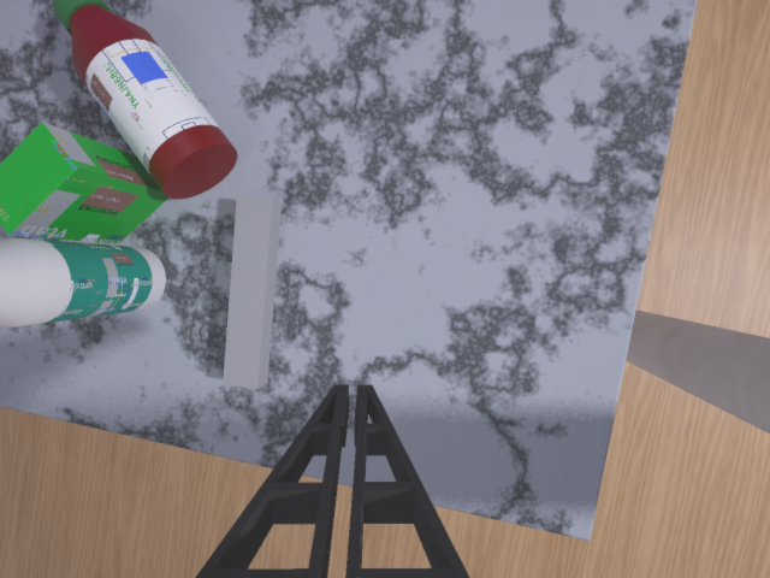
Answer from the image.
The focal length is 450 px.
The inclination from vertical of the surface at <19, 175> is 90 deg.
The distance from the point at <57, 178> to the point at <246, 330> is 13.0 cm.
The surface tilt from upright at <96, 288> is 0 deg.
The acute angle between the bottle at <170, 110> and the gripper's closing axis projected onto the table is 53 deg.
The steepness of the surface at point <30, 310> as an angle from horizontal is 71 deg.
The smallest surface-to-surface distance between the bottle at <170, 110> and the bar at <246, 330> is 2.2 cm.
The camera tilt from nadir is 8 deg.
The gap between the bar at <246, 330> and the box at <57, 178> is 5.4 cm.
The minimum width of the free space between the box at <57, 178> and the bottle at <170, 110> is 0.8 cm.
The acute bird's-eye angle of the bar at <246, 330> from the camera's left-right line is 85 deg.
